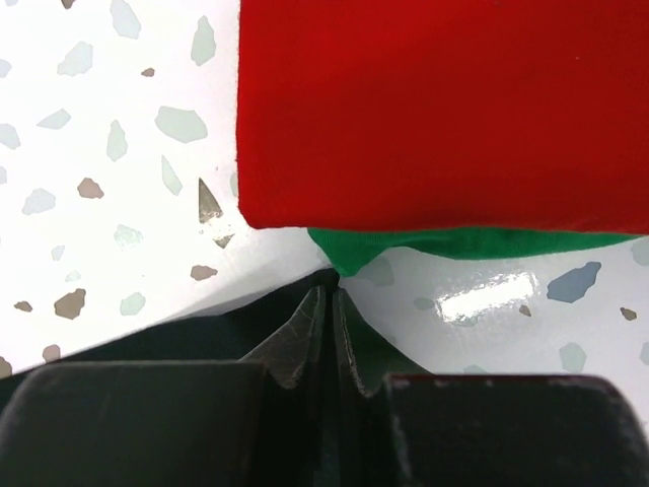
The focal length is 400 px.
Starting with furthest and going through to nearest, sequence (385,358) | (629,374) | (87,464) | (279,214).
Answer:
(629,374)
(279,214)
(385,358)
(87,464)

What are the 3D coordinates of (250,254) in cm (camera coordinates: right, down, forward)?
(-3.2, 0.2, 15.4)

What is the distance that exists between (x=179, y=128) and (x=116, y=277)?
68 millimetres

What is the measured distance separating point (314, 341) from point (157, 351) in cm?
10.6

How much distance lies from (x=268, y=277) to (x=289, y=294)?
0.035 feet

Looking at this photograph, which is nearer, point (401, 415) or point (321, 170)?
point (401, 415)

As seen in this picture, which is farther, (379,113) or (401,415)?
(379,113)

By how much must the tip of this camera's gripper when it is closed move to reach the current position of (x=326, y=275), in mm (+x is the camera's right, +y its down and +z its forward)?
(-1, -8, 2)

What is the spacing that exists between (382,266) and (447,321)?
0.032 meters

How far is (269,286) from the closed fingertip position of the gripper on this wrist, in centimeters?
2.5

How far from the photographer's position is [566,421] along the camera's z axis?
3.1cm

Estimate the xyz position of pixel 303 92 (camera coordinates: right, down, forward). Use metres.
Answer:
(-0.007, -0.040, 0.102)

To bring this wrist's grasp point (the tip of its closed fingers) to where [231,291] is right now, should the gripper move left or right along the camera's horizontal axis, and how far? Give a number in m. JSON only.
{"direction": "left", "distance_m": 0.039}

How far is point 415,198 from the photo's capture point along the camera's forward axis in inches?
3.86

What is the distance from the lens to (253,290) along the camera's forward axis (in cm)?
15.7

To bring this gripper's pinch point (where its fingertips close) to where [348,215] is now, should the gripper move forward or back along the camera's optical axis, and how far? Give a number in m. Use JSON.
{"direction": "back", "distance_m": 0.048}

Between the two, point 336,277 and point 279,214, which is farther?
point 336,277

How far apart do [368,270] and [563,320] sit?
0.072 m

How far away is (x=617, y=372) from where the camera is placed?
0.144m

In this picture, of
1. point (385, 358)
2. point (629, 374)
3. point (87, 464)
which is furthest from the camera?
point (629, 374)

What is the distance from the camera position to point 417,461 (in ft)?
0.096

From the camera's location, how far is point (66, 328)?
0.174 m

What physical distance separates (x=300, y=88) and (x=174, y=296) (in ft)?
0.336

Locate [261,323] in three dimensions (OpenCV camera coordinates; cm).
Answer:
(-2.9, 2.9, 16.0)

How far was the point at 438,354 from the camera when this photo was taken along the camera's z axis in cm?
15.2

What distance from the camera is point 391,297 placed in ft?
0.492

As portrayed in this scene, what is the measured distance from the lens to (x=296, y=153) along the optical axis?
102 millimetres
